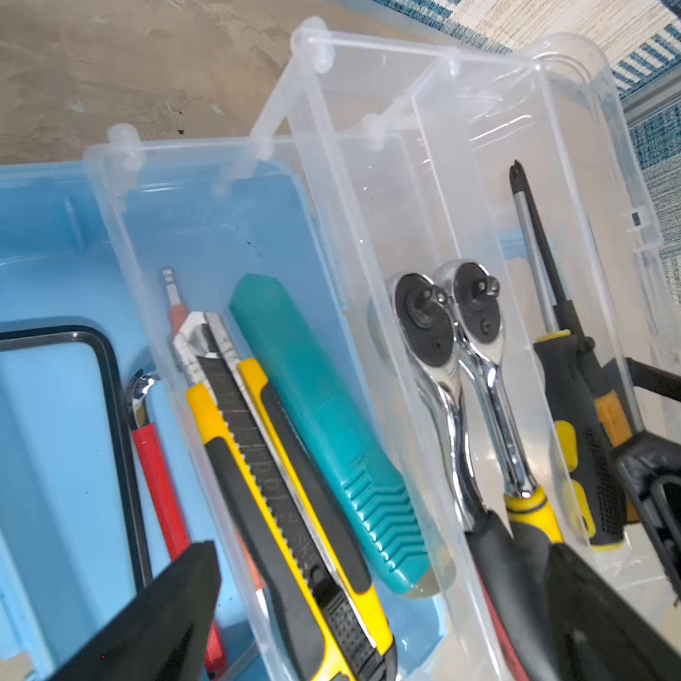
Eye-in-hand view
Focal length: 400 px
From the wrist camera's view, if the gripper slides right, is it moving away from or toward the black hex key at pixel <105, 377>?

Away from

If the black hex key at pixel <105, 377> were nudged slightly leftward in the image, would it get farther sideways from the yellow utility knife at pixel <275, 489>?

Yes

